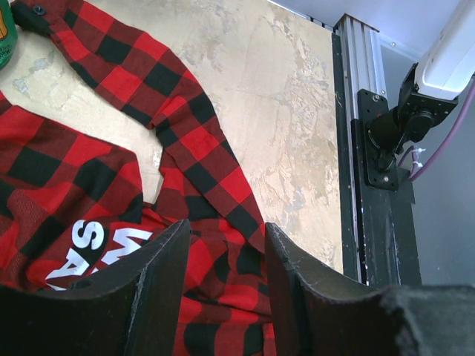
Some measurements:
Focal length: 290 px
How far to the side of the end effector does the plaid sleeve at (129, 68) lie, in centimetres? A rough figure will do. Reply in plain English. I need to move sideways to line up with the plaid sleeve at (129, 68), and the move is 14 cm left.
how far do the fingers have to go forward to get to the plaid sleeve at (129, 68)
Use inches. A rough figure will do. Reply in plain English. For the fingertips to be even with the plaid sleeve at (129, 68), the arm must advance 11 in.
